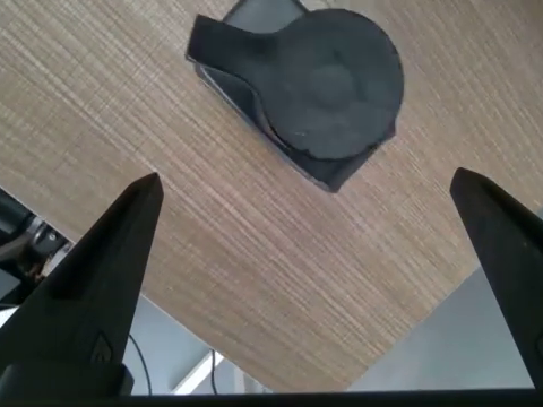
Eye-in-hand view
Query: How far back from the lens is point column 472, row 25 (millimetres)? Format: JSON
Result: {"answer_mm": 216}
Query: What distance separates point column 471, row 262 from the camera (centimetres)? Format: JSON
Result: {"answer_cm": 26.1}
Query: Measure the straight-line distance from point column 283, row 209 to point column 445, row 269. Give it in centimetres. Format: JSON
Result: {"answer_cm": 12.6}
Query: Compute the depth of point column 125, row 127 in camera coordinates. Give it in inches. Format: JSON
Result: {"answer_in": 8.1}
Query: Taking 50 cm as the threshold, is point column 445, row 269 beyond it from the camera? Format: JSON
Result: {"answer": false}
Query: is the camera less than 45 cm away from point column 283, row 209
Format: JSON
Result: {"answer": true}
